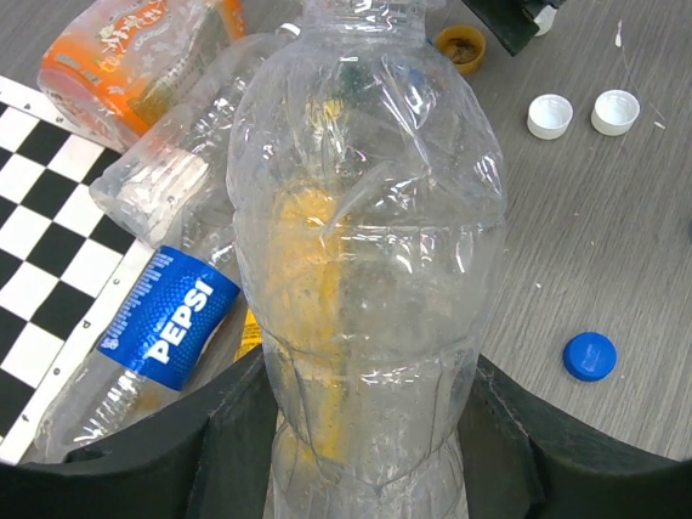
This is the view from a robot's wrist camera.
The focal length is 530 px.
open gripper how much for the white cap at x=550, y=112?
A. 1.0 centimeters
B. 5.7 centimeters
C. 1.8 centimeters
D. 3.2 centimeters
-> D
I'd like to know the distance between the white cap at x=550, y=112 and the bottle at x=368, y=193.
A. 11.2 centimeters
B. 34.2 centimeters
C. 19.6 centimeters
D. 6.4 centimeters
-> B
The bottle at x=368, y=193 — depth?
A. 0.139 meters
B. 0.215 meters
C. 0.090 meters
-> C
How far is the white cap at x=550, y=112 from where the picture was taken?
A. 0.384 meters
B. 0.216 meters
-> A
